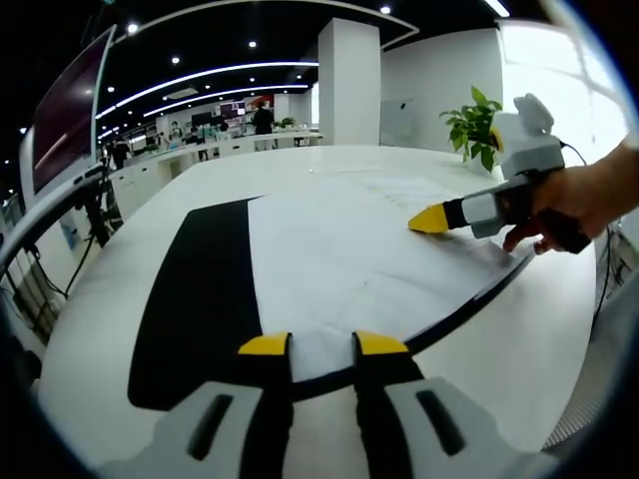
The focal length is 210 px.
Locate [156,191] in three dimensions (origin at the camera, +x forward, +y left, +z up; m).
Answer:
(1.777, 1.862, 0.541)

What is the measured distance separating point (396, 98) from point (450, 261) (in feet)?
12.576

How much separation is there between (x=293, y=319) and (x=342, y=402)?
0.213 feet

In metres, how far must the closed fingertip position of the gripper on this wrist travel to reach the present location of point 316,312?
0.025

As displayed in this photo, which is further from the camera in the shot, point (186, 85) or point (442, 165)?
point (186, 85)

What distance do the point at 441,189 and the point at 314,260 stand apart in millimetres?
327

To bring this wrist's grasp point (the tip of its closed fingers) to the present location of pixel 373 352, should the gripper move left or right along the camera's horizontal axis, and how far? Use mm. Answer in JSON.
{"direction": "right", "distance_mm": 21}

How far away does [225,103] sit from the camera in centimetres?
374.5

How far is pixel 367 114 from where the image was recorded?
2.540 m

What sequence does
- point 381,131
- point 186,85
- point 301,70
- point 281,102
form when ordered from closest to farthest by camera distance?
point 381,131, point 186,85, point 301,70, point 281,102

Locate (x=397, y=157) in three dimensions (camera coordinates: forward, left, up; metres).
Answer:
(0.750, -0.301, 0.325)

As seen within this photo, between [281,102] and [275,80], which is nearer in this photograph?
[275,80]

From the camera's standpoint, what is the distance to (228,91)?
15.834ft

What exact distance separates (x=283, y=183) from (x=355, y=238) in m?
0.261

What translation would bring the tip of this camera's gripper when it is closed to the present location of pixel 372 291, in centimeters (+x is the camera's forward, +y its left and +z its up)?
(3.5, -3.5, 1.9)

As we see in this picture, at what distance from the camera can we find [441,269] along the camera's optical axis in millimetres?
162

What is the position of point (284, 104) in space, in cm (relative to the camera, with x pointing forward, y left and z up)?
(569.6, 121.8, 435.0)

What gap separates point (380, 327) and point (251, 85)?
7.171m

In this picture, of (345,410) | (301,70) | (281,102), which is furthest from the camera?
(281,102)

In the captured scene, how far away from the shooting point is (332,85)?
2220 millimetres

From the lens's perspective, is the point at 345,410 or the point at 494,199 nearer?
the point at 345,410

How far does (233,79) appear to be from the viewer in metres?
4.507

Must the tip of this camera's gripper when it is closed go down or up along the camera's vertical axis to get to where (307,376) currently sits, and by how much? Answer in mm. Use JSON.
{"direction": "down", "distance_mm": 18}

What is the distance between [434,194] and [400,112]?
3.307m

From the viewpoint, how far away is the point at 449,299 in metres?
0.134

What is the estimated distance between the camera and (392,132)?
3.101 meters

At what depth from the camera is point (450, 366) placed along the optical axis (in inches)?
3.74
